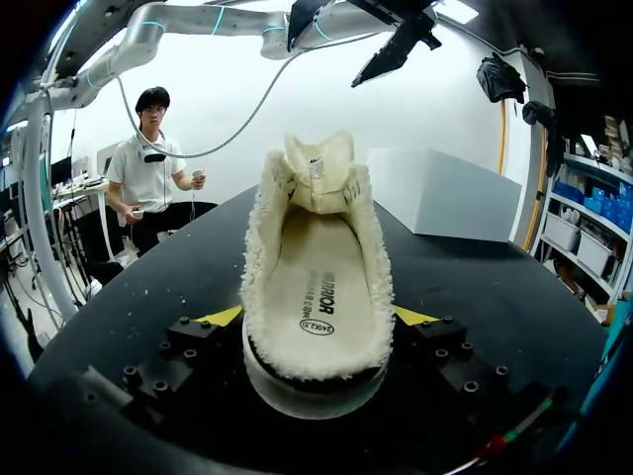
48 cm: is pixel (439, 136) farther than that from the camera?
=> Yep
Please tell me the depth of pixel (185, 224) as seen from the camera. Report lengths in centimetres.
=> The camera is separated from pixel (185, 224) by 111 cm.
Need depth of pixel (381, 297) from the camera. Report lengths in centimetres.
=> The estimated depth of pixel (381, 297) from the camera is 9 cm.
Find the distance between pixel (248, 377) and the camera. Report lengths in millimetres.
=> From the viewpoint of this photo, pixel (248, 377) is 84 mm away.
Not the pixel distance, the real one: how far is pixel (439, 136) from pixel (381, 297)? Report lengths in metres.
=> Taking depth into account, pixel (439, 136) and pixel (381, 297) are 1.53 m apart.
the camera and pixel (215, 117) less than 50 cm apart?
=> Nope
